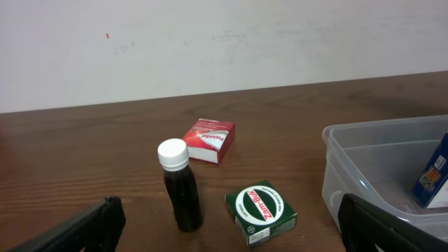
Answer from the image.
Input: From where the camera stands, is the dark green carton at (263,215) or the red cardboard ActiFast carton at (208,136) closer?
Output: dark green carton
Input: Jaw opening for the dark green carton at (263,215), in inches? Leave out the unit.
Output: 2.4
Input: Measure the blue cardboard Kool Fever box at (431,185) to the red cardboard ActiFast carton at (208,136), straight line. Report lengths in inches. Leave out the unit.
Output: 11.6
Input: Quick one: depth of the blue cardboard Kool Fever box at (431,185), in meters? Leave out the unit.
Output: 0.258
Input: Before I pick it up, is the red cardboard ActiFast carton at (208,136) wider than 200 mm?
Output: no
